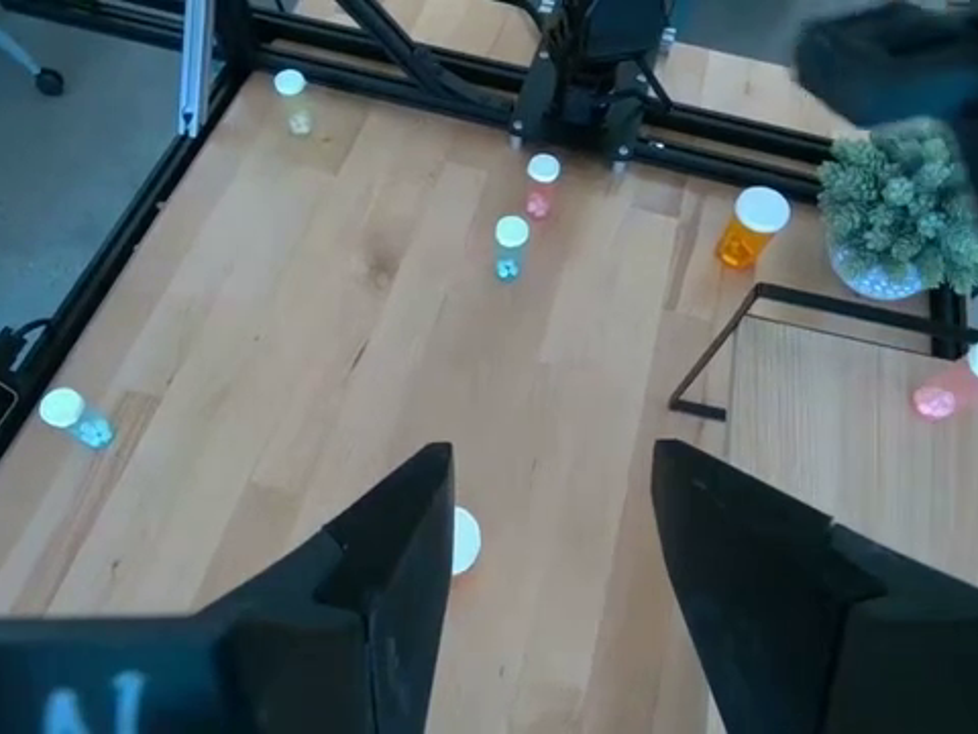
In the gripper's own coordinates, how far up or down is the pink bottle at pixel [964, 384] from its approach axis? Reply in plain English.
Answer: The up/down offset of the pink bottle at pixel [964, 384] from the tool axis, in gripper coordinates, is 8.1 centimetres down.
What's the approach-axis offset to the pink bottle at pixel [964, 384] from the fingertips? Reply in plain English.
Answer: For the fingertips to be even with the pink bottle at pixel [964, 384], the arm must advance 23.9 centimetres.
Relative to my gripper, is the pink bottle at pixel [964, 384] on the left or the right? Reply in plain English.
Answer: The pink bottle at pixel [964, 384] is positioned to the gripper's right.
